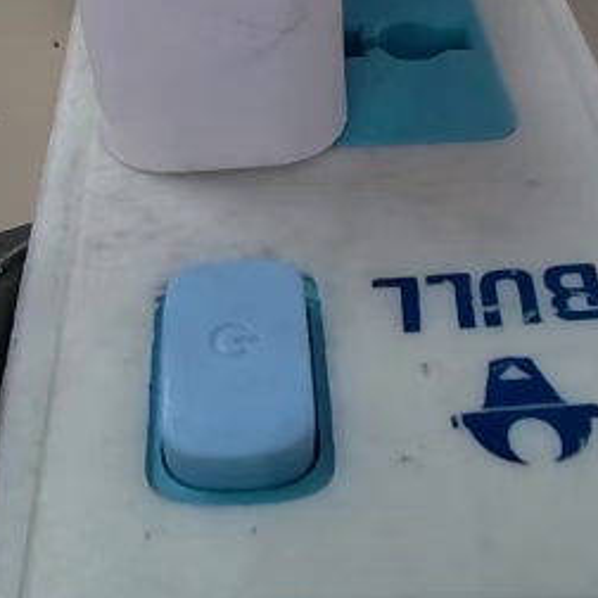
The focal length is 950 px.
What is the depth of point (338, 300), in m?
0.072
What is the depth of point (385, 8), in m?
0.098
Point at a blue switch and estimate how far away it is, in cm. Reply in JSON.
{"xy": [236, 399], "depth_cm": 6.4}
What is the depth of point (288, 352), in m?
0.066
